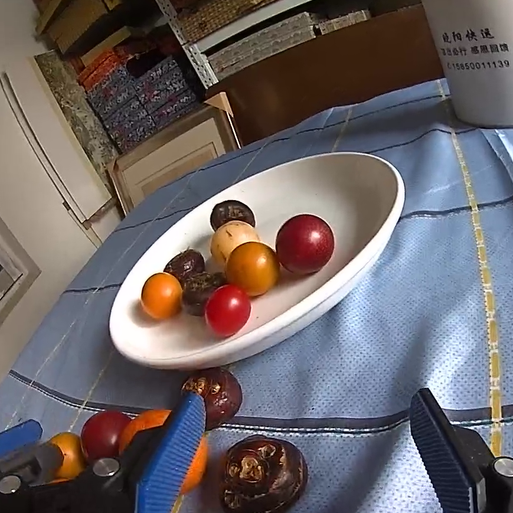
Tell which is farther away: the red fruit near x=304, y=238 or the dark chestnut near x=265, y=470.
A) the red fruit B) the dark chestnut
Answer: A)
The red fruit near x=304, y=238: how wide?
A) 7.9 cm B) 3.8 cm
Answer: B)
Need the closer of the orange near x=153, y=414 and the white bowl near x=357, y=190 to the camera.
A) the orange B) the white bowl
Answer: A)
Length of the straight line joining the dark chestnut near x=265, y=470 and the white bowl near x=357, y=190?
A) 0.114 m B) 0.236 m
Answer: B)
